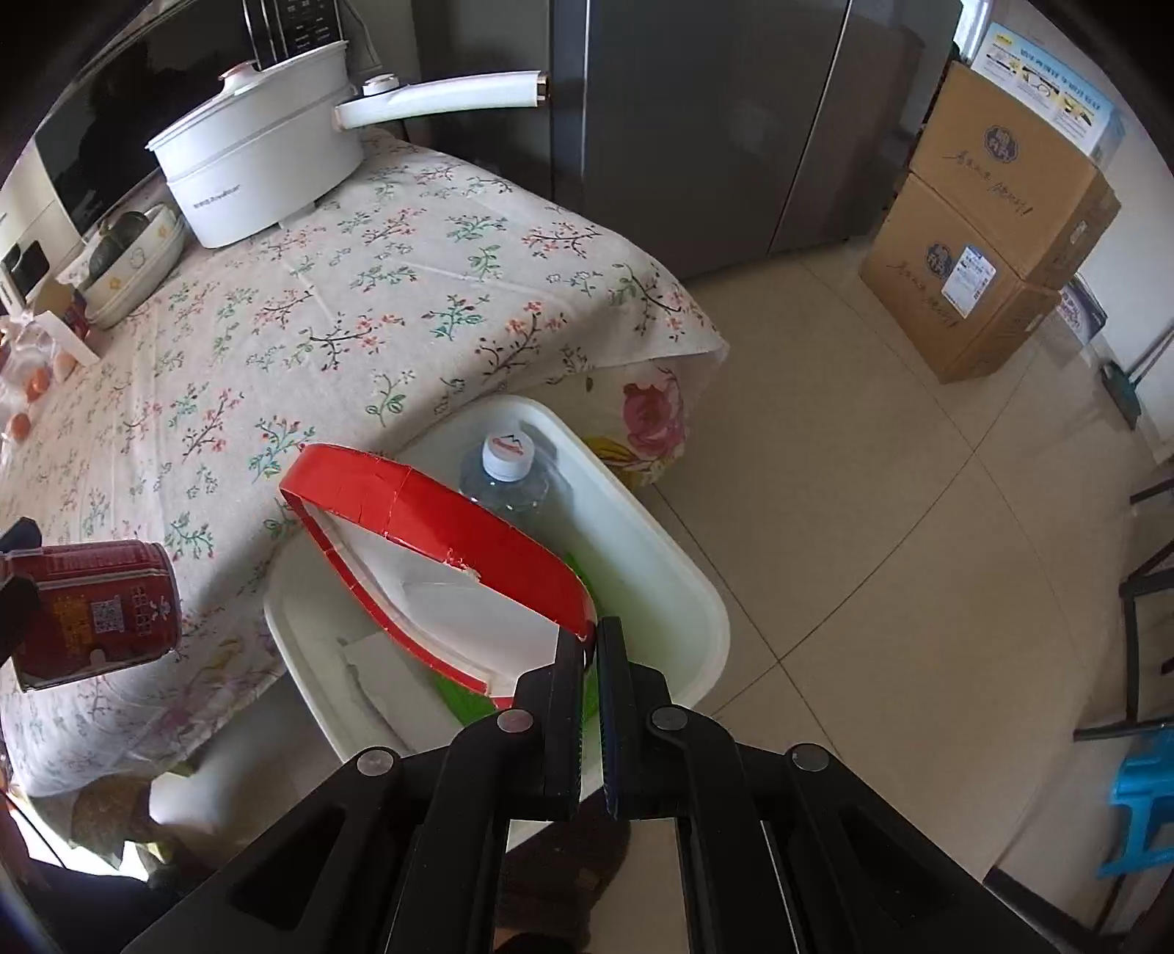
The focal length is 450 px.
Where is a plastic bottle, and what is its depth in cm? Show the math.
Position in the image: (503, 475)
Opposite edges: (473, 450), (547, 496)
Size in pixels = √((547 - 473)² + (496 - 450)²) = 87 px
Real size ≈ 5.7 cm
Distance from the camera = focal length × real size / size in pixels = 450 × 5.7 / 87 = 29.5 cm
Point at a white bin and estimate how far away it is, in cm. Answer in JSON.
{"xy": [642, 577], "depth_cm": 28.2}
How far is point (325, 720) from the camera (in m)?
0.199
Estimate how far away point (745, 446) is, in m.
0.576
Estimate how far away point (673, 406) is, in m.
0.373
